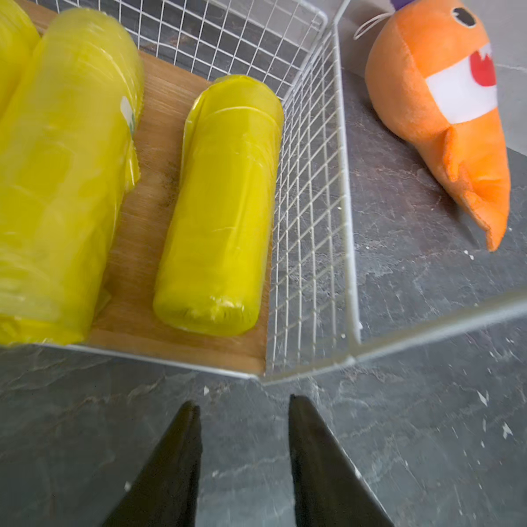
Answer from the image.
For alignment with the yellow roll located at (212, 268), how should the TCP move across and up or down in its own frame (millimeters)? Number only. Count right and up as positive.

(-13, 32)

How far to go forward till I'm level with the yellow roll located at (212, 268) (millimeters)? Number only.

36

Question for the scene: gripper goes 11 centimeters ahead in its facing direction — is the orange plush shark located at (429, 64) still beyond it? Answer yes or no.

yes

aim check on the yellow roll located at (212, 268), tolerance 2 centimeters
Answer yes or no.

no

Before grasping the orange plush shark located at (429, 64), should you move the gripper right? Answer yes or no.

yes

